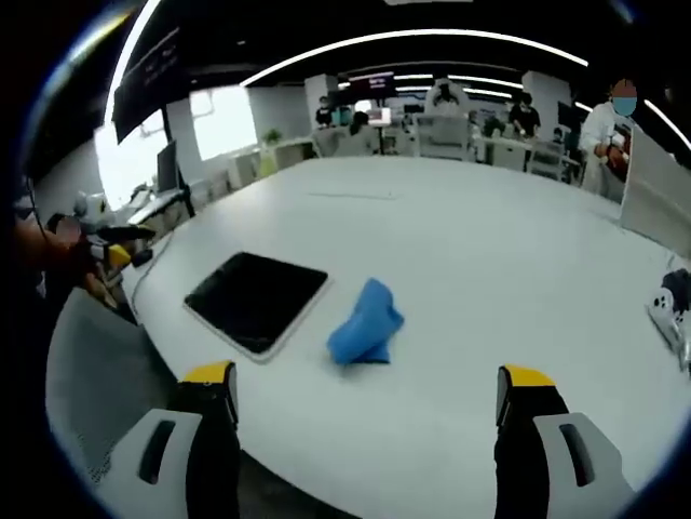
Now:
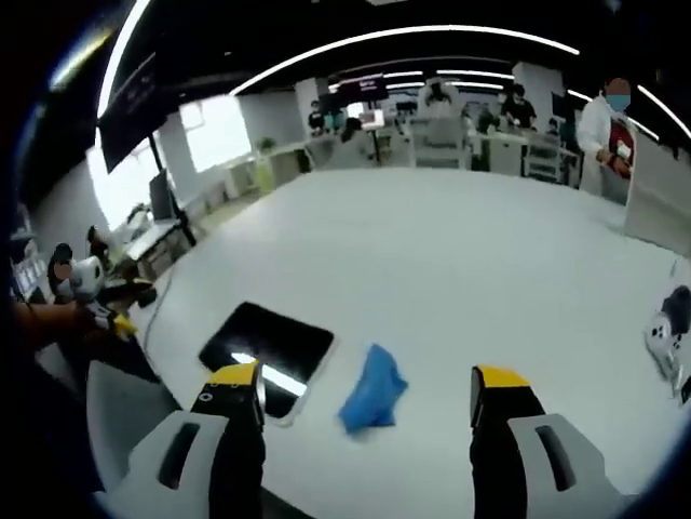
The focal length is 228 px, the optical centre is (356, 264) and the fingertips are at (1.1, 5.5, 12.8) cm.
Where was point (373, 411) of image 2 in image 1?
[364, 344]
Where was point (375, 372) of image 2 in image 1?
[369, 304]
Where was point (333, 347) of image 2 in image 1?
[325, 286]
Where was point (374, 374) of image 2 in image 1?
[367, 306]
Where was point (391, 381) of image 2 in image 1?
[386, 314]
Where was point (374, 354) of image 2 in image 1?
[369, 286]
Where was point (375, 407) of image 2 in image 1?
[367, 340]
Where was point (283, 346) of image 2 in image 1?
[274, 286]
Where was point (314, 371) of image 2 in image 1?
[304, 307]
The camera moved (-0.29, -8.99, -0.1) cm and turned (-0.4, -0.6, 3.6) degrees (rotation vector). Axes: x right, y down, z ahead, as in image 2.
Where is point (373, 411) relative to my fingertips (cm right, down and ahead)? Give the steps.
Match in image 1: (364, 344)
Lens distortion: too large to triangulate
Estimated depth ≈ 20.8 cm
Right of the camera ≈ 1.7 cm
Down from the camera ≈ 15.8 cm
Offset = (right, down, depth) - fingertips = (1.7, 15.8, 20.8) - (1.1, 5.5, 12.8) = (0.6, 10.3, 8.0) cm
Between the fingers? no
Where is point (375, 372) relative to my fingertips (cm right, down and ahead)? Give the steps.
Match in image 1: (369, 304)
Lens distortion: too large to triangulate
Estimated depth ≈ 24.8 cm
Right of the camera ≈ 2.1 cm
Down from the camera ≈ 12.8 cm
Offset = (right, down, depth) - fingertips = (2.1, 12.8, 24.8) - (1.1, 5.5, 12.8) = (1.0, 7.3, 12.0) cm
Between the fingers? no
